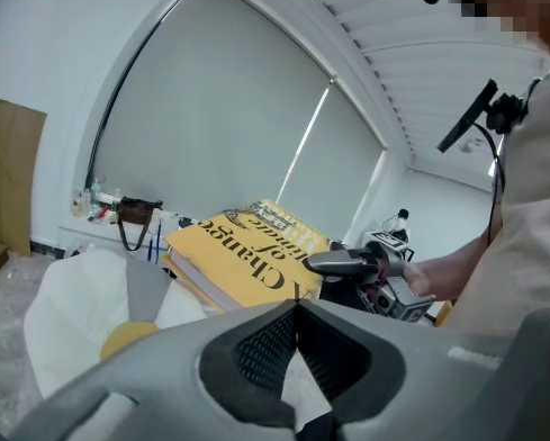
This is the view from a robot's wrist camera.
Q: Give a pixel on the book, and its distance along the optical axis in cm.
A: (248, 252), 20 cm
Q: Who is nearer to the camera, pixel (417, 190) or pixel (230, 83)?
A: Pixel (230, 83)
Q: What's the depth of pixel (328, 154) in this frame? [cm]
A: 211 cm
